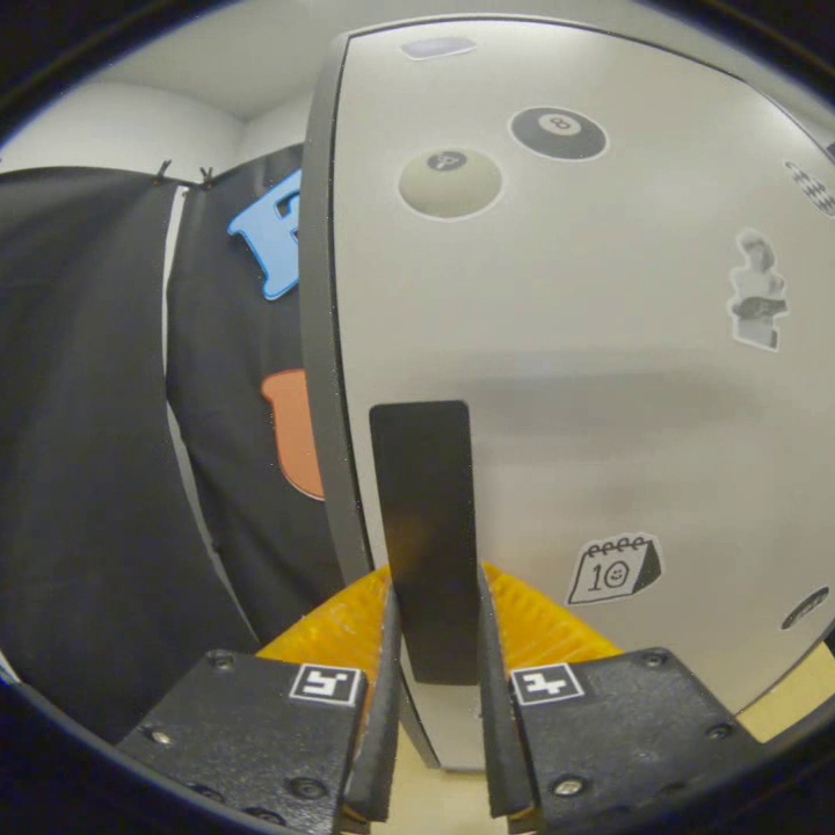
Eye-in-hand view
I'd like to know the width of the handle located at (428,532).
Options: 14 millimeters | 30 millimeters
30 millimeters
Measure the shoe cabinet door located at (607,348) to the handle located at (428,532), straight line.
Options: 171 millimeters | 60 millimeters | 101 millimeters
101 millimeters
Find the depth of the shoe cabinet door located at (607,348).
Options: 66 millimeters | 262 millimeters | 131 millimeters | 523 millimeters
131 millimeters
